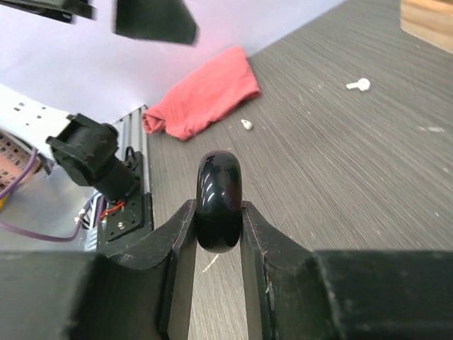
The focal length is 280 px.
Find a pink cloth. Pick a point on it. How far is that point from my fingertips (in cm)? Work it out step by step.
Where the fingertips would meet: at (218, 206), depth ≈ 14.9 cm
Pink cloth: at (213, 90), depth ≈ 54.9 cm
Ahead = object depth - fingertip depth = 54.9 - 14.9 = 40.0 cm
Right of the fingertips ≈ -1.6 cm
Down from the fingertips ≈ -18.1 cm
Straight-line distance = √(ahead² + right² + down²) = √(40.0² + (-1.6)² + (-18.1)²) = 43.9 cm
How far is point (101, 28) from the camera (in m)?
0.598
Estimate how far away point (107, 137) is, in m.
0.416
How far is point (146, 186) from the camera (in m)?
0.487
